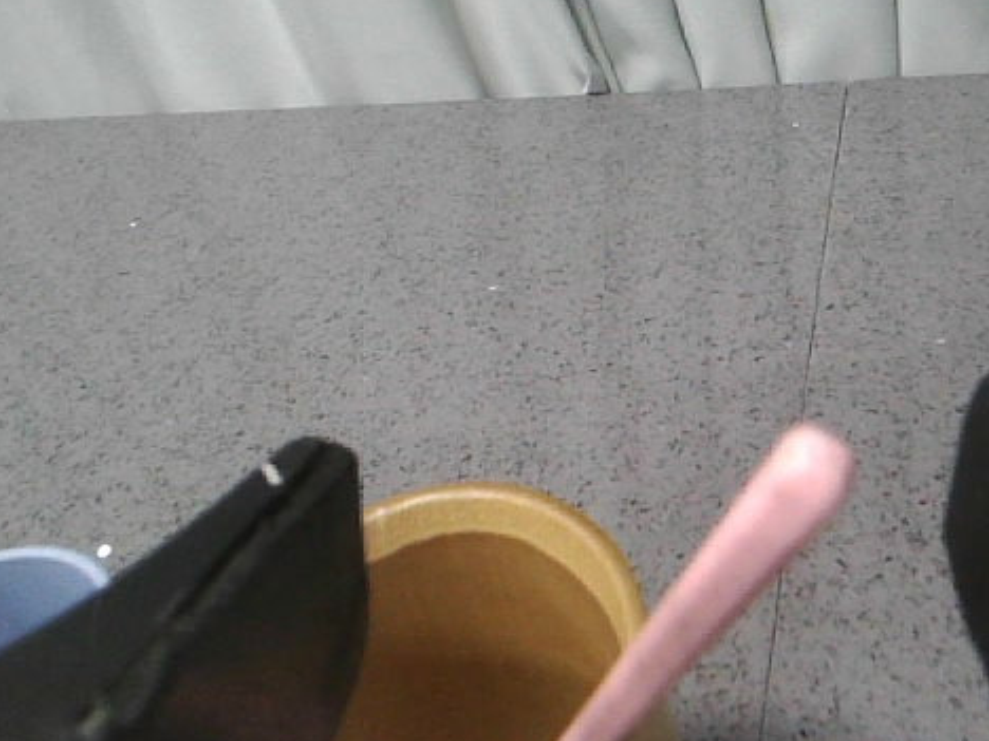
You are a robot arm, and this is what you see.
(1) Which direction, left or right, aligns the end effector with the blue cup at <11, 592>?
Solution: left
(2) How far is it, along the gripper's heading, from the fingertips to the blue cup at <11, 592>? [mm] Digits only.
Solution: 109
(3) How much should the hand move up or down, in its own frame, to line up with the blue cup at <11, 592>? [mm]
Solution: down: 104
